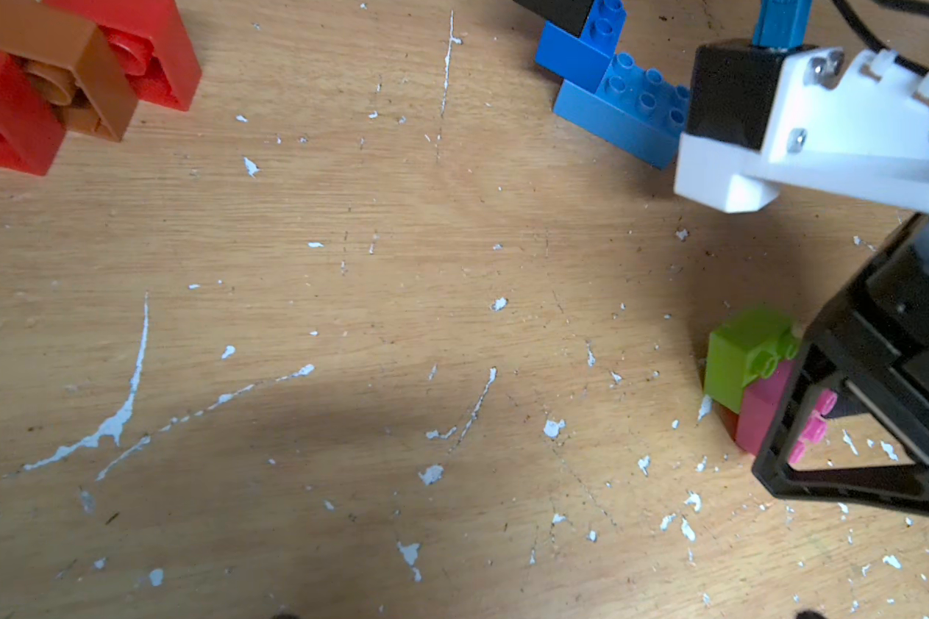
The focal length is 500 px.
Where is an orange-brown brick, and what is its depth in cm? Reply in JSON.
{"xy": [43, 55], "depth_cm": 15.0}
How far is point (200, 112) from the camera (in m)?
0.19
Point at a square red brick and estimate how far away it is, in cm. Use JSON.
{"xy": [134, 26], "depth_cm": 16.2}
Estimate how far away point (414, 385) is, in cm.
18.5
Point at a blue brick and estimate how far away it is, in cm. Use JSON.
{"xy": [582, 47], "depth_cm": 21.2}
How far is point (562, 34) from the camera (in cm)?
21.0
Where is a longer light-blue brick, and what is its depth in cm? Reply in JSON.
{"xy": [624, 110], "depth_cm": 23.3}
